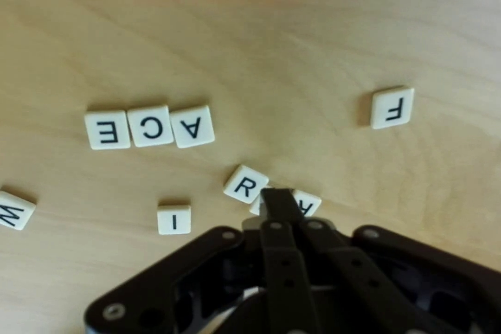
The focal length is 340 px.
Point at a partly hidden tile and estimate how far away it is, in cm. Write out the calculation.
Position in the image: (248, 181)
Edges: (238, 200), (253, 169)
Apparent size = √((253 - 238)² + (200 - 169)²) = 34 px
True size ≈ 1.9 cm
Depth = focal length × true size / apparent size = 340 × 1.9 / 34 = 19.0 cm
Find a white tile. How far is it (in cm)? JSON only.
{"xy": [11, 209], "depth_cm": 17.5}
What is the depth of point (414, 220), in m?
0.22
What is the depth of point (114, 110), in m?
0.16
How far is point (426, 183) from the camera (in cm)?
20.3
